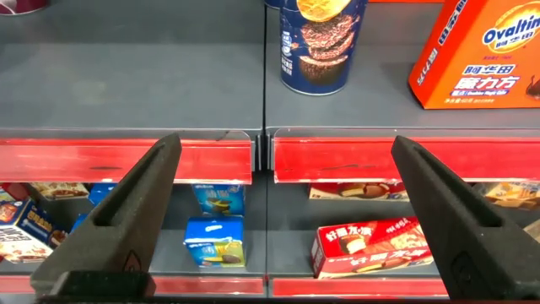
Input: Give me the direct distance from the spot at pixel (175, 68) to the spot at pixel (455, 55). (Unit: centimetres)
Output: 24.5 cm
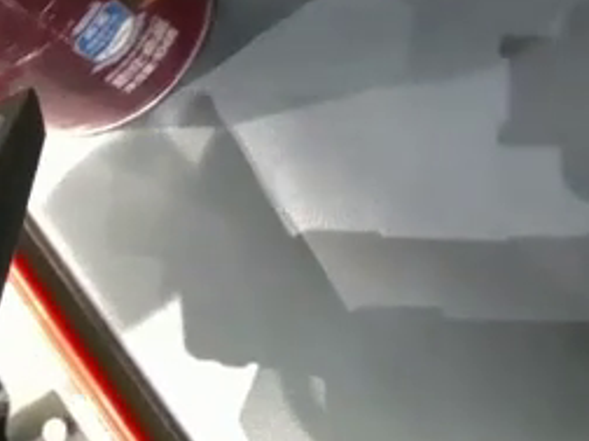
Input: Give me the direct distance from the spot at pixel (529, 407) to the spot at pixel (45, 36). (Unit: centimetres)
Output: 12.6 cm
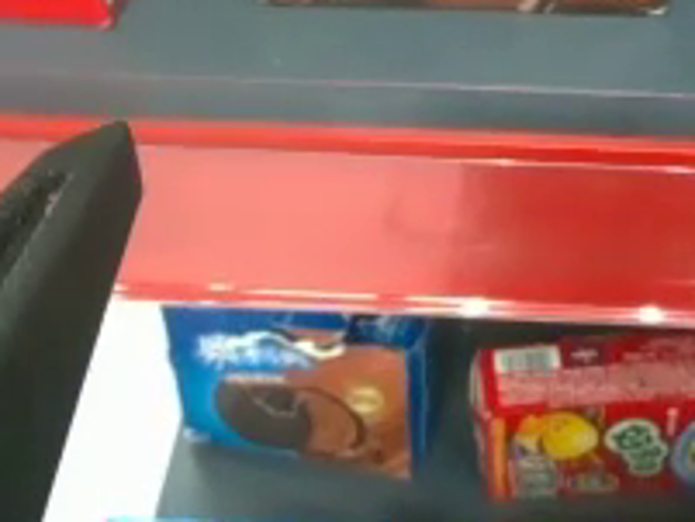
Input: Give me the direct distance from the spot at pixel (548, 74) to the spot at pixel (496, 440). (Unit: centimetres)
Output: 33.3 cm
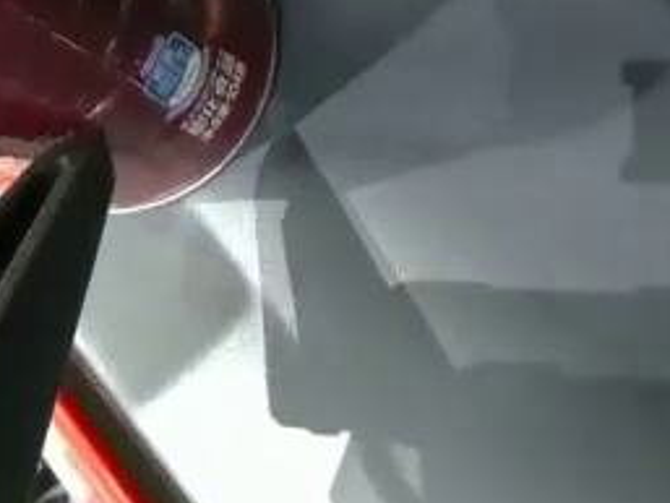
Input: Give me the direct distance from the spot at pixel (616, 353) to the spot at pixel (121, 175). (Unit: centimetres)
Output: 10.1 cm
